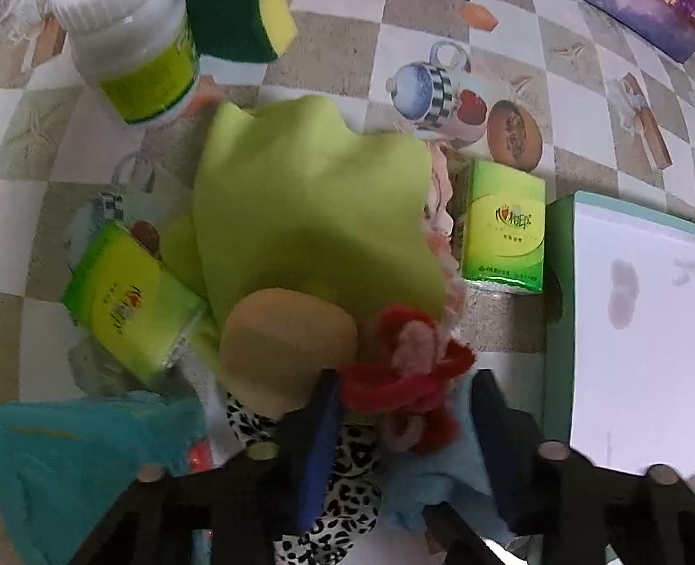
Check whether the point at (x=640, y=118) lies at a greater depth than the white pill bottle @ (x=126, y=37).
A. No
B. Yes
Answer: B. Yes
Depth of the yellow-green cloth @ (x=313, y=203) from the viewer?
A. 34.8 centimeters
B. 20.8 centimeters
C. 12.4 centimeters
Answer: C. 12.4 centimeters
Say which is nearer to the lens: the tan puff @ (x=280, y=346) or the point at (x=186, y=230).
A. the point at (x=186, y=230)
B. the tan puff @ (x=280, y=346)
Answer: B. the tan puff @ (x=280, y=346)
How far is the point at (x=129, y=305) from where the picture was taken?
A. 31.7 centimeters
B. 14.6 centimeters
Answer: B. 14.6 centimeters
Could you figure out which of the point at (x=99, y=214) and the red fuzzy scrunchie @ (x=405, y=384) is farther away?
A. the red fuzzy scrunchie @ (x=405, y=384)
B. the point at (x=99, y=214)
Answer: B. the point at (x=99, y=214)
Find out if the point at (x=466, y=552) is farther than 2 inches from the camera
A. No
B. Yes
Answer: B. Yes
